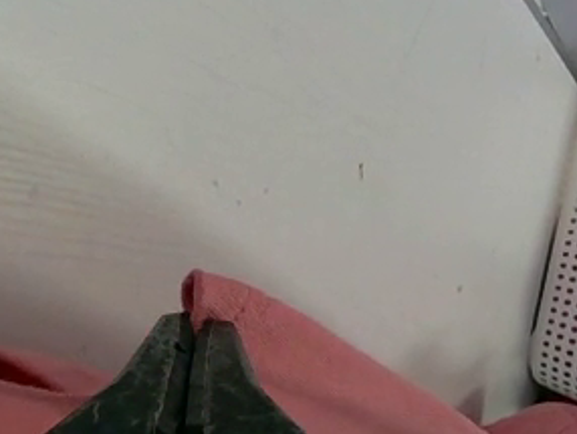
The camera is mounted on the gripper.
Which would the camera see as farther away: the surface at (x=235, y=366) or the surface at (x=17, y=247)? Use a full sentence.
Answer: Of the surface at (x=235, y=366) and the surface at (x=17, y=247), the one sitting further away is the surface at (x=17, y=247).
Kindly provide the distance between the surface at (x=235, y=366) and the surface at (x=428, y=37). Give it in cm. Use a full sentence.
Answer: The distance separating the surface at (x=235, y=366) and the surface at (x=428, y=37) is roughly 39 centimetres.
Need to know the nearer one: the surface at (x=444, y=261) or the surface at (x=319, y=101). Use a full sentence.
Answer: When the surface at (x=444, y=261) and the surface at (x=319, y=101) are compared by distance to the camera, the closer is the surface at (x=319, y=101).
Where along the depth axis is the surface at (x=428, y=37), counting from the camera? Give it in cm. Use a full sentence.
Answer: The scene depth at the surface at (x=428, y=37) is 47 centimetres.
What depth does the camera see the surface at (x=386, y=237) at? Give it in cm. Use a full sentence.
Answer: Relative to the camera, the surface at (x=386, y=237) sits at a depth of 47 centimetres.
Give the depth of the surface at (x=378, y=311) relative to the camera. Give it in cm. Use a full sentence.
Answer: The surface at (x=378, y=311) sits 47 centimetres from the camera.
The surface at (x=17, y=247) is how far from the surface at (x=319, y=101)? Give it in cm. Use a full sentence.
Answer: The distance from the surface at (x=319, y=101) to the surface at (x=17, y=247) is 18 centimetres.
